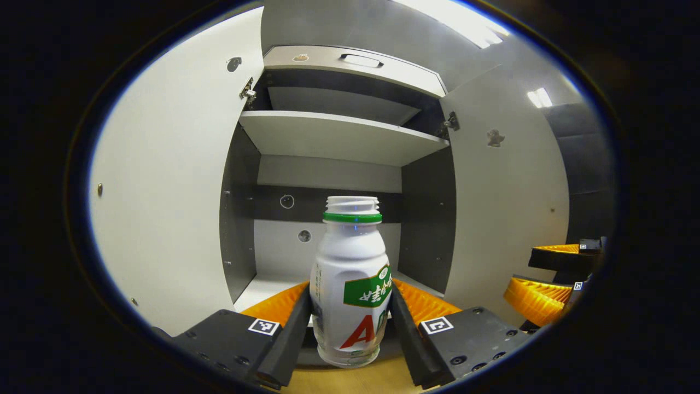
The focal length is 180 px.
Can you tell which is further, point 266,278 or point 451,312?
point 266,278

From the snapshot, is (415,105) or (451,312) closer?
(451,312)

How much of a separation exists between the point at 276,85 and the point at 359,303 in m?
0.534

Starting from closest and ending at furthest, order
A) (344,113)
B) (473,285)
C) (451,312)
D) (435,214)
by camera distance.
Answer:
(451,312), (473,285), (435,214), (344,113)

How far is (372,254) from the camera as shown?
9.9 cm

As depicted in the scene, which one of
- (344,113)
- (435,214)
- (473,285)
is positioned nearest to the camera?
(473,285)

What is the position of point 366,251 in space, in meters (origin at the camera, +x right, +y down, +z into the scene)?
(0.010, 0.035, 0.098)

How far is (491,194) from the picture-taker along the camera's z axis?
0.815ft

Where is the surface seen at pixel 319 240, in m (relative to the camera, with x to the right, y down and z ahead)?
(-0.094, 0.149, 0.545)

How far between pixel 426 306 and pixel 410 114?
59.6 cm

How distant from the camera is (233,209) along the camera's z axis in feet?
1.068

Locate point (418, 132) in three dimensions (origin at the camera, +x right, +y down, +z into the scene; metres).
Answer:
(0.163, -0.181, 0.361)

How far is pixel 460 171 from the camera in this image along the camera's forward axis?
332mm

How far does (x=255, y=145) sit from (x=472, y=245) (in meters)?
0.610

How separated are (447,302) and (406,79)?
2.134ft

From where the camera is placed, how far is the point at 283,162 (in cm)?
54.2

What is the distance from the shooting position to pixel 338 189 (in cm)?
57.2

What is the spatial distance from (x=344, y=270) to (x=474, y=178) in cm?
34.4

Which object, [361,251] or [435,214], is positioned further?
[435,214]

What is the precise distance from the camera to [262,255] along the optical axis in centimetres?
49.6

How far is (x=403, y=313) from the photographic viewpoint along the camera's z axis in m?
0.080

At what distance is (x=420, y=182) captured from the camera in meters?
0.506

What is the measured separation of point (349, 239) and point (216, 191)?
242mm
